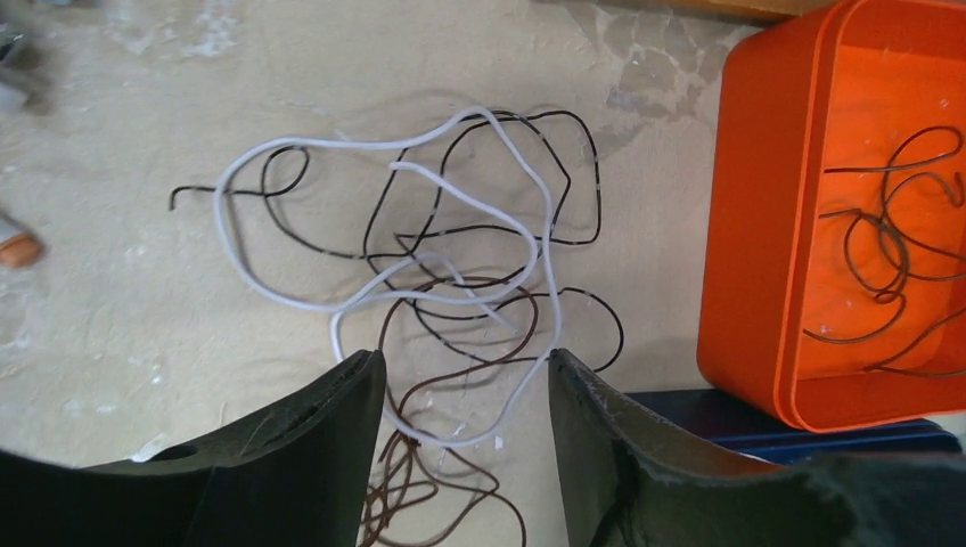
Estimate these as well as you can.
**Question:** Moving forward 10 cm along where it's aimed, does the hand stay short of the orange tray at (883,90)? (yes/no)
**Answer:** Yes

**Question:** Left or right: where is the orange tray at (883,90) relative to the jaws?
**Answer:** From what I can see, right.

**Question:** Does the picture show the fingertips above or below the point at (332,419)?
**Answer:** The fingertips appear above the point at (332,419) in the picture.

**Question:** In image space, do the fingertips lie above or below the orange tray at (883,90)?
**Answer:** In the photo, the fingertips are below the orange tray at (883,90).

